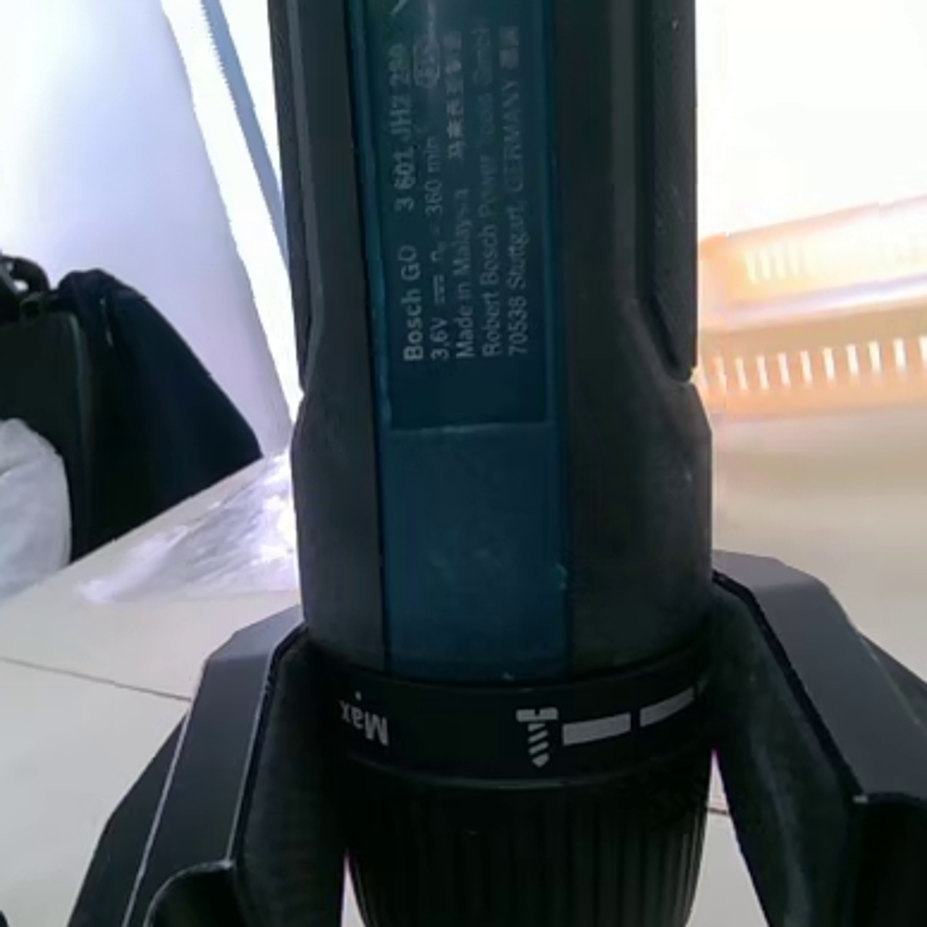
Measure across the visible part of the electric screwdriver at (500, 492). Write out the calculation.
Actual size ≈ 3.4 cm
Edges: (297, 500), (708, 485)
Size in the image = √((708 - 297)² + (500 - 485)²) = 411 px
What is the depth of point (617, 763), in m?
0.077
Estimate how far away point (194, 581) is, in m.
0.587
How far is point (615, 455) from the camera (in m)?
0.071
